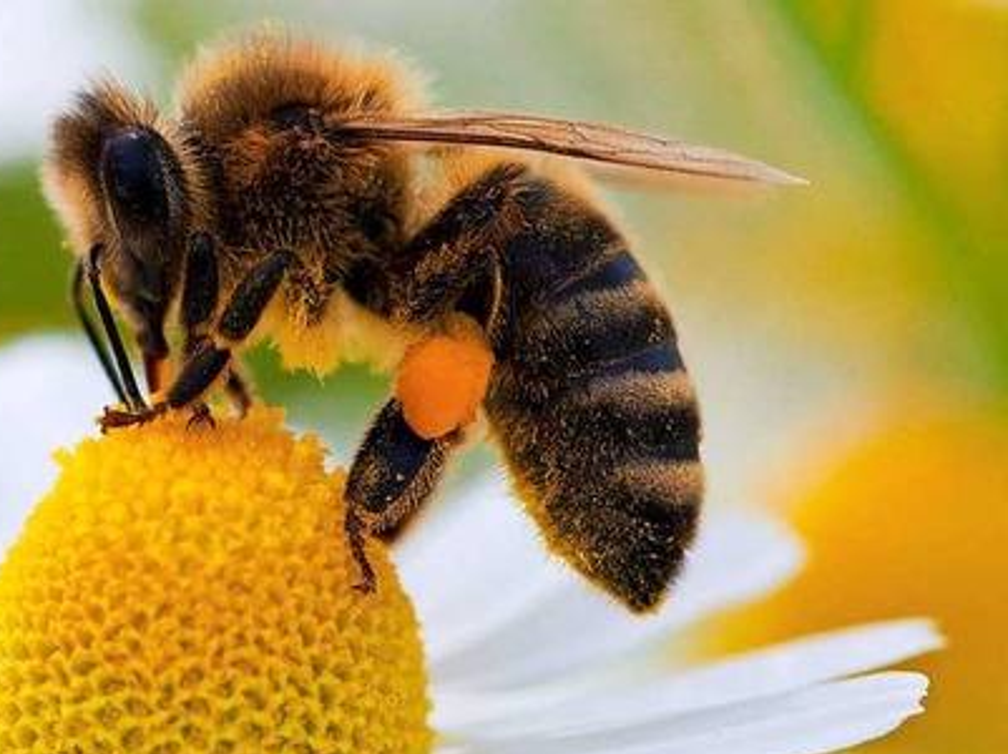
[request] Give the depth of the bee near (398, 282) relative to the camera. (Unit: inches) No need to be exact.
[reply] 3
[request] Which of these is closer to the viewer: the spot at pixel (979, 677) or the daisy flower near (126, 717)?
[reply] daisy flower near (126, 717)
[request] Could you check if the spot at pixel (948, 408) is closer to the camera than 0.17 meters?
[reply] yes
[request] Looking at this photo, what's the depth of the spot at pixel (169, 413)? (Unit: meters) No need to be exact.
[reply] 0.07
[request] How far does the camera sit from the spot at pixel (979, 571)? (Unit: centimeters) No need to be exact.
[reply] 9
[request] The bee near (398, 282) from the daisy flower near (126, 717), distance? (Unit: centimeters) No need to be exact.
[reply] 1
